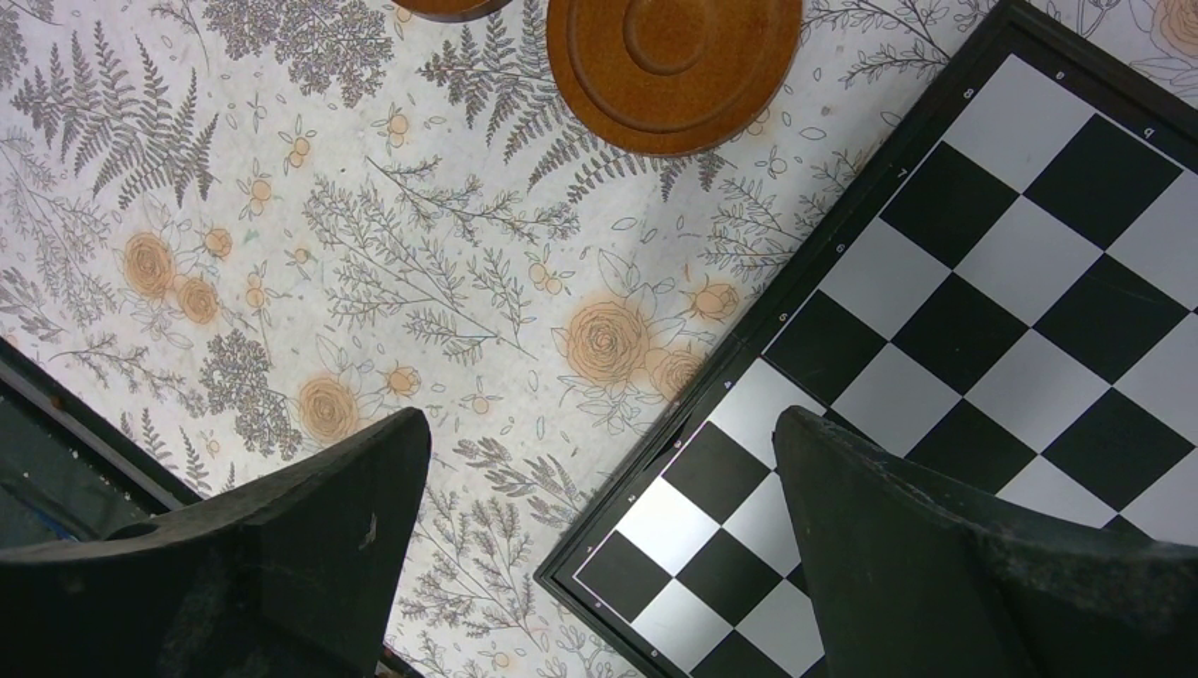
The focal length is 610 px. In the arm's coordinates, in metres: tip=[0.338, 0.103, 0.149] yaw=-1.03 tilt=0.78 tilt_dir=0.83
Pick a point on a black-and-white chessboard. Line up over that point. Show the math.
Black-and-white chessboard: pixel (975, 325)
Spot straight below the gripper: (687, 344)
Error right in the image ≈ 0.116 m
Error up in the image ≈ 0.014 m
Image right, in the arm's axes = (cos(yaw), sin(yaw)) = (cos(-1.03), sin(-1.03)) = (0.515, -0.857)
Image up, in the arm's axes = (-sin(yaw), cos(yaw)) = (0.857, 0.515)
Move = error right × image right + error up × image up = 0.116 × (0.515, -0.857) + 0.014 × (0.857, 0.515) = (0.072, -0.092) m
Goal = tip + move = (0.338, 0.103) + (0.072, -0.092) = (0.410, 0.011) m
Length of the move = √(0.072² + (-0.092)²) = 0.117 m
Lined up to begin with (within 0.02 m)? 0.117 ≥ 0.02, so no
